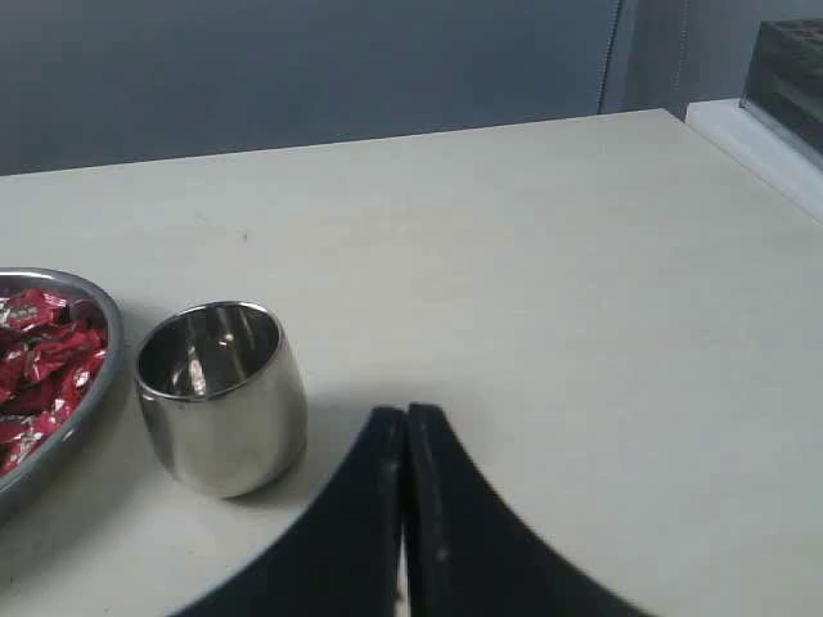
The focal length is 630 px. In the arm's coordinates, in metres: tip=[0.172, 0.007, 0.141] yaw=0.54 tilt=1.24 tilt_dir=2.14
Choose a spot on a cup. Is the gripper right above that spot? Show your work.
Cup: pixel (252, 397)
Where the gripper would land: below the image
Error right in the image ≈ -0.074 m
Error up in the image ≈ 0.107 m
Image right, in the arm's axes = (cos(yaw), sin(yaw)) = (cos(0.54), sin(0.54)) = (0.858, 0.514)
Image up, in the arm's axes = (-sin(yaw), cos(yaw)) = (-0.514, 0.858)
Move = error right × image right + error up × image up = -0.074 × (0.858, 0.514) + 0.107 × (-0.514, 0.858) = (-0.118, 0.054) m
New position = tip + move = (0.172, 0.007) + (-0.118, 0.054) = (0.054, 0.061) m
Distance to move = √((-0.118)² + 0.054²) = 0.130 m
Lined up (within 0.02 m)? 0.130 ≥ 0.02, so no
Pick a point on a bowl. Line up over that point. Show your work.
Bowl: pixel (90, 302)
Where the gripper would land: below the image
Error right in the image ≈ -0.207 m
Error up in the image ≈ 0.225 m
Image right, in the arm's axes = (cos(yaw), sin(yaw)) = (cos(0.54), sin(0.54)) = (0.858, 0.514)
Image up, in the arm's axes = (-sin(yaw), cos(yaw)) = (-0.514, 0.858)
Move = error right × image right + error up × image up = -0.207 × (0.858, 0.514) + 0.225 × (-0.514, 0.858) = (-0.293, 0.087) m
New position = tip + move = (0.172, 0.007) + (-0.293, 0.087) = (-0.121, 0.094) m
Distance to move = √((-0.293)² + 0.087²) = 0.306 m
Lined up before the move (within 0.02 m)? 0.306 ≥ 0.02, so no
